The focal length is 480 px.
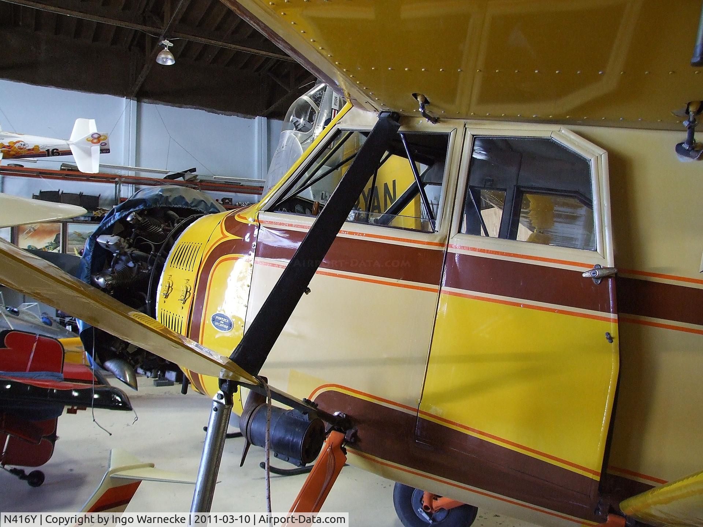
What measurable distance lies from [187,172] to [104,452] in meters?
10.4

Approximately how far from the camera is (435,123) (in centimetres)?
234

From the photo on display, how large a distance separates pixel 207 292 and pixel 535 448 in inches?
76.9

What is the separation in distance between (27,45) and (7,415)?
13075 millimetres

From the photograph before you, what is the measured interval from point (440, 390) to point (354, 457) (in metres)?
0.60

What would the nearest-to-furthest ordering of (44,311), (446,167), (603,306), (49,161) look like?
(603,306)
(446,167)
(44,311)
(49,161)

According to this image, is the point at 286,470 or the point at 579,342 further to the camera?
the point at 286,470

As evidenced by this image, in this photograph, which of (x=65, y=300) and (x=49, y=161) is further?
(x=49, y=161)

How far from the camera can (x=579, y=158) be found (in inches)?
82.9

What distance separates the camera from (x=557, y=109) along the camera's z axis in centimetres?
199

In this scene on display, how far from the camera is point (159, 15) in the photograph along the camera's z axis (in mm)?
12234

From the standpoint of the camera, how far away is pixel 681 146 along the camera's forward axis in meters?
1.95

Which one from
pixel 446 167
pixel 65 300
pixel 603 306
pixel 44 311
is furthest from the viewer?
pixel 44 311

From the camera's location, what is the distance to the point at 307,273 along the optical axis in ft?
6.26

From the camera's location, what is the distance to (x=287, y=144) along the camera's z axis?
21.8ft

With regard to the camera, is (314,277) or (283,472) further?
(283,472)

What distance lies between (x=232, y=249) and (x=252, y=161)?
14401mm

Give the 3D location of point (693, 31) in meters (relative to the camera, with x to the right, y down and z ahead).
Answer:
(0.94, -0.64, 1.31)

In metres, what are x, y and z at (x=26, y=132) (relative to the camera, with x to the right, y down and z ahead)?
(-8.87, -3.58, 13.01)

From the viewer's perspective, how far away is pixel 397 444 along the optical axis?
7.41 ft

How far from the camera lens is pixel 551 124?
2143mm

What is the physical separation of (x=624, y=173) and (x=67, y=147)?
13239 millimetres

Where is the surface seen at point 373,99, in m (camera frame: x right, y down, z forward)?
(0.10, -0.77, 2.23)
